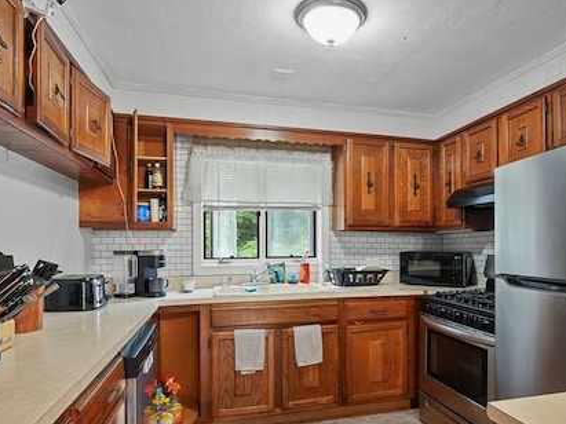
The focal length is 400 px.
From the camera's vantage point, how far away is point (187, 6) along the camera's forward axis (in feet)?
6.99

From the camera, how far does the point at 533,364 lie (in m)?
1.64

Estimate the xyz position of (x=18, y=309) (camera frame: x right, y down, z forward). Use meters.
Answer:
(-0.94, 0.36, 1.53)

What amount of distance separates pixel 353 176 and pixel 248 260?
1154 millimetres

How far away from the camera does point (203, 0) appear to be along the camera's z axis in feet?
6.80

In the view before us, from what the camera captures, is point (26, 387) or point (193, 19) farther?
point (193, 19)

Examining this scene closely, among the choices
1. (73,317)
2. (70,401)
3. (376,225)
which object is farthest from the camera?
(376,225)

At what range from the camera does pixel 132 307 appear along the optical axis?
2358 millimetres

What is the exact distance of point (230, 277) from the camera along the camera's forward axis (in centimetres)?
340

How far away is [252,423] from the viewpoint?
2.69 meters

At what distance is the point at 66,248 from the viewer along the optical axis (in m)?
2.68

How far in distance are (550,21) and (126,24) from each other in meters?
2.29

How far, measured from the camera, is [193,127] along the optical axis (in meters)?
3.21

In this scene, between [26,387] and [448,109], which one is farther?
[448,109]

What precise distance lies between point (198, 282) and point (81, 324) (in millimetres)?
1467

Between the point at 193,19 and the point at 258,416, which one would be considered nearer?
the point at 193,19

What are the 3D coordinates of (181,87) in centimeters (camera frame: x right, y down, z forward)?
(-76, -94, 320)

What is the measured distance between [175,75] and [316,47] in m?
1.08

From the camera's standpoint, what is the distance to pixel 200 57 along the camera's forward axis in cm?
269

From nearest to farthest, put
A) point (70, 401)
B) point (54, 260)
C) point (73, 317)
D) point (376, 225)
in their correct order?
point (70, 401), point (73, 317), point (54, 260), point (376, 225)

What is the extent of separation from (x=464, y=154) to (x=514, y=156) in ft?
1.84

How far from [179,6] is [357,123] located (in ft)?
6.06

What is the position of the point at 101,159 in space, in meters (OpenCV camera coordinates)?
(-1.02, -0.29, 2.43)
